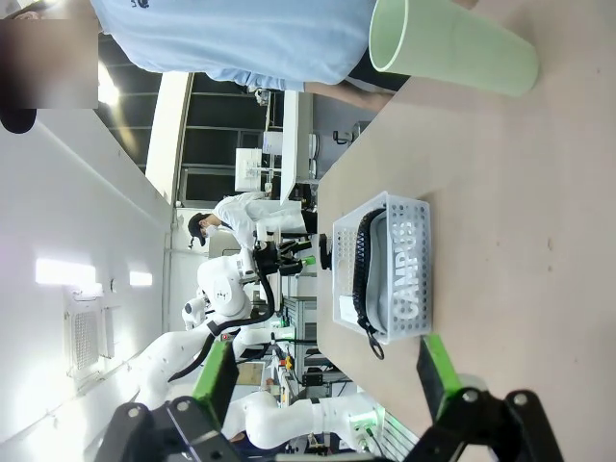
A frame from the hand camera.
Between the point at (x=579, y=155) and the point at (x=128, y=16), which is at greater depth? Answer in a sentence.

Comparing the point at (x=128, y=16) and the point at (x=579, y=155), the more distant object is the point at (x=128, y=16).

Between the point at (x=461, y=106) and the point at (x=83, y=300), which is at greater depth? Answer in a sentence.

Comparing the point at (x=83, y=300) and the point at (x=461, y=106), the more distant object is the point at (x=83, y=300).

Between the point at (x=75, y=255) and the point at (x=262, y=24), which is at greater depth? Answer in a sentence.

Comparing the point at (x=262, y=24) and the point at (x=75, y=255), the more distant object is the point at (x=75, y=255).

